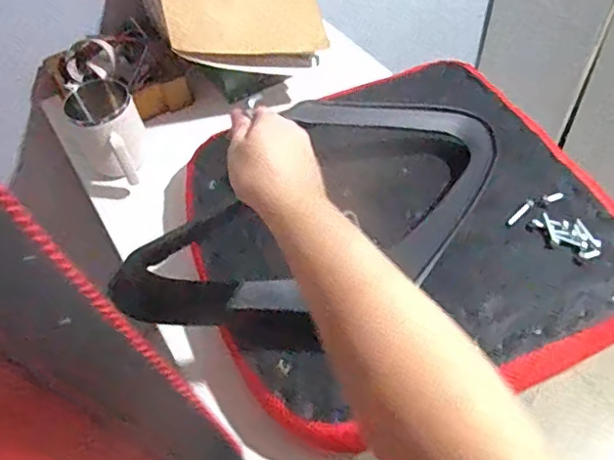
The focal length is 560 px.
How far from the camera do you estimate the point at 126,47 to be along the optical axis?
89.7 centimetres

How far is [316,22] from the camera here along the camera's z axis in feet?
2.618

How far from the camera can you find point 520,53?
4.358 ft

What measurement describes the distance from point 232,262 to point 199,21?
1.103 ft

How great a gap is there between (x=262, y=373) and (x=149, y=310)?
127mm

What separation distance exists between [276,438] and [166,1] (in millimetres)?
568

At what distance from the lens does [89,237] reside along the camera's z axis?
1.005 meters

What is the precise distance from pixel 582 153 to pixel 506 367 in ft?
2.965

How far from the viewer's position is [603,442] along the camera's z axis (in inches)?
48.49

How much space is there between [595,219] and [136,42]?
2.369 feet

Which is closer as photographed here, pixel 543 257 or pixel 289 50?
pixel 543 257

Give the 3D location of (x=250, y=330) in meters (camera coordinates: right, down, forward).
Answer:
(-0.056, 0.099, 0.556)

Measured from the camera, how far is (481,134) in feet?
2.184

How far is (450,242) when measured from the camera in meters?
0.572

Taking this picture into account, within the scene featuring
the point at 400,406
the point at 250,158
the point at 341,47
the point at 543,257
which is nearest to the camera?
the point at 400,406

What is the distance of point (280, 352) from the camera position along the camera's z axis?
21.85 inches

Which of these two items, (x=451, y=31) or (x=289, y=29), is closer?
(x=289, y=29)

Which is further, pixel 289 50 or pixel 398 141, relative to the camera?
pixel 289 50

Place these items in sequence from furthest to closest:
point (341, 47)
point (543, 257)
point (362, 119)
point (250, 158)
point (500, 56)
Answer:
point (500, 56) > point (341, 47) > point (362, 119) > point (543, 257) > point (250, 158)

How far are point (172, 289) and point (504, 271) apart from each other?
1.127 ft

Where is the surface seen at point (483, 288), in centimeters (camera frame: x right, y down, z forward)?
(18.3, 6.1, 58.4)

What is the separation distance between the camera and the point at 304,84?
0.945 m

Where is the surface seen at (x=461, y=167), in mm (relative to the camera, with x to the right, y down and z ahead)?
(181, -73, 654)
